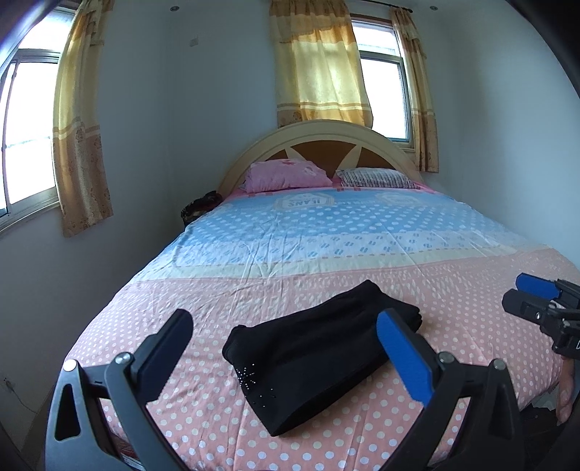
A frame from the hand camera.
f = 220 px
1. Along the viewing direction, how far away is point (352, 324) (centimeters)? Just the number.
31.5
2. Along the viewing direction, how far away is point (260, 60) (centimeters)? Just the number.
148.3
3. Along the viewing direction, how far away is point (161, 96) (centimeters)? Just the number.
150.4
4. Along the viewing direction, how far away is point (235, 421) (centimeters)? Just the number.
20.8
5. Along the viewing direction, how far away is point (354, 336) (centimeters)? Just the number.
29.7
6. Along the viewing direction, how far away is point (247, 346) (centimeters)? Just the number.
27.5
